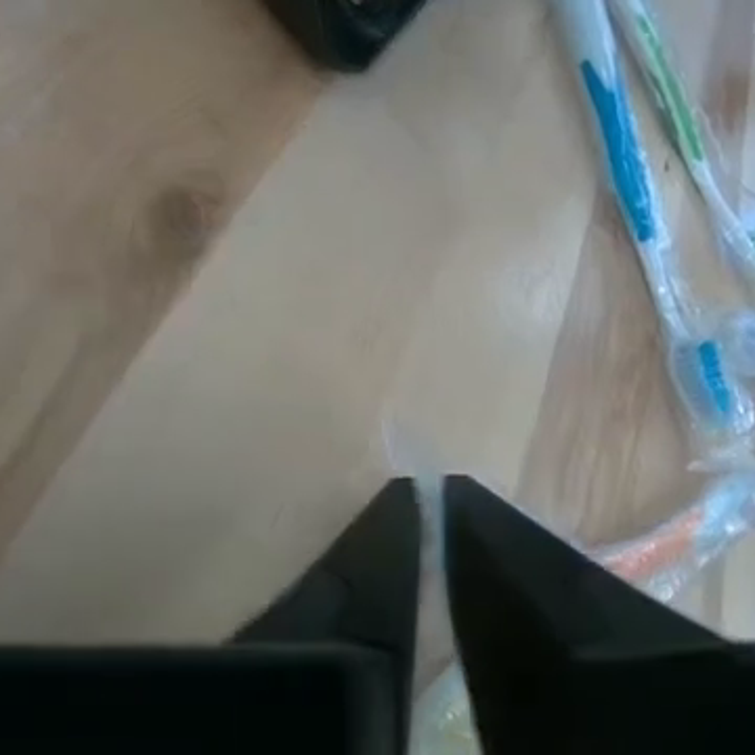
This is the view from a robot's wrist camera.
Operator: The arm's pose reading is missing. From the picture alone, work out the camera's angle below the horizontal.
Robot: 47 degrees
